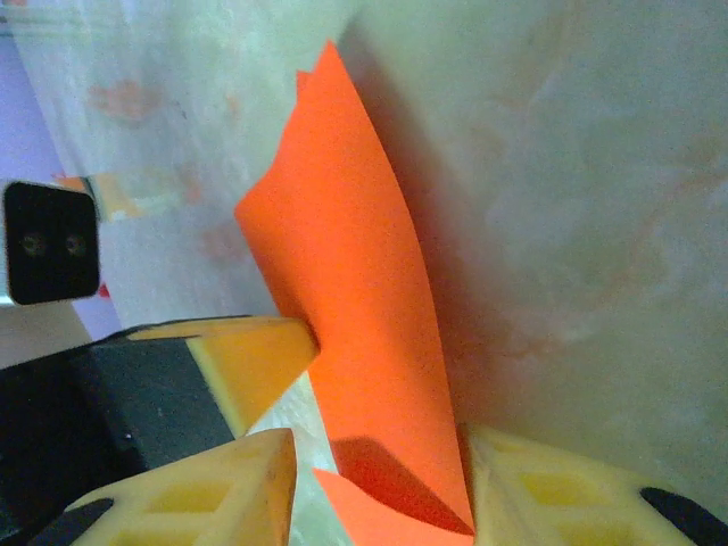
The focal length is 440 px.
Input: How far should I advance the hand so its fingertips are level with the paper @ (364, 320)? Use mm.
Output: about 36 millimetres
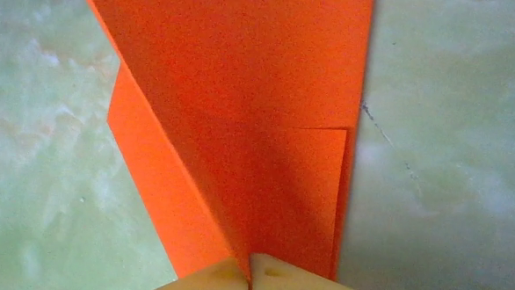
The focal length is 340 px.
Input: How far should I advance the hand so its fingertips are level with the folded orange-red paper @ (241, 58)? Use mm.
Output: about 44 millimetres
